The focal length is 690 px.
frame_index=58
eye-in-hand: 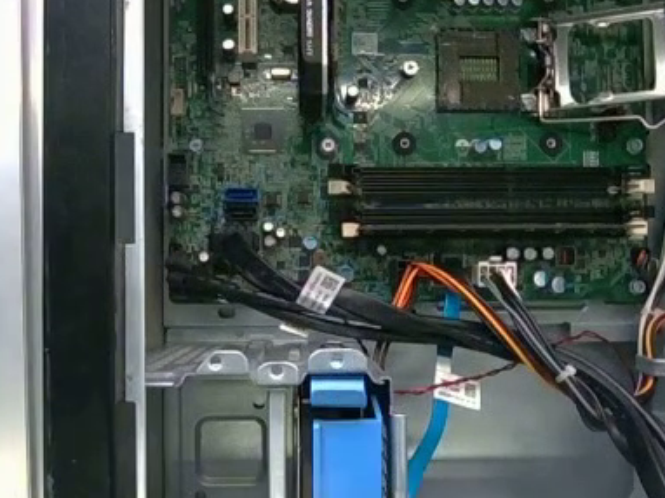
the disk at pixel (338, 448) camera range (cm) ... 20.7
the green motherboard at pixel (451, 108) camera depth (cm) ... 35.8
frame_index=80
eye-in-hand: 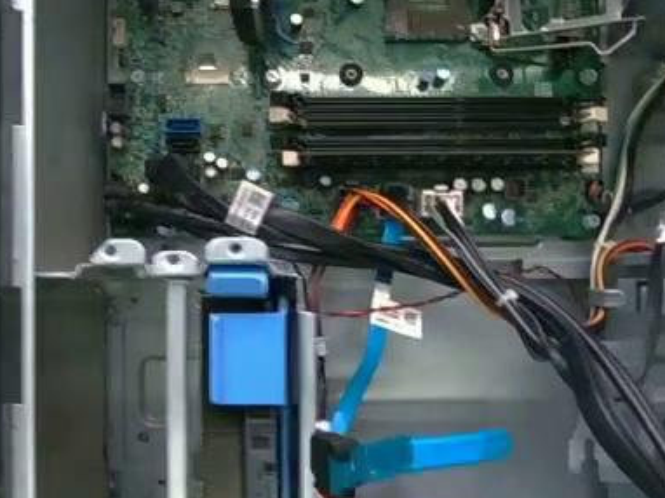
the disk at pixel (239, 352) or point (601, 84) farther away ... point (601, 84)
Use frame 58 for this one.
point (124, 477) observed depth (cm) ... 19.2
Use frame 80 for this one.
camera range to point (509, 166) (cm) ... 34.6
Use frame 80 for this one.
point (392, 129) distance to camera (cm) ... 33.8
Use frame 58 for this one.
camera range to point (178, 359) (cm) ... 23.7
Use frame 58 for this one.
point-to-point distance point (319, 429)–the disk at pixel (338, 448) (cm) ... 0.8
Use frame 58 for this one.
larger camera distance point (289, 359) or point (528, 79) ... point (528, 79)
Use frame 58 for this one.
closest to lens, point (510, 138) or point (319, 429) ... point (319, 429)
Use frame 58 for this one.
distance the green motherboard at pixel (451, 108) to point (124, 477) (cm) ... 24.6
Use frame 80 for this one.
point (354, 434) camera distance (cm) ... 35.5
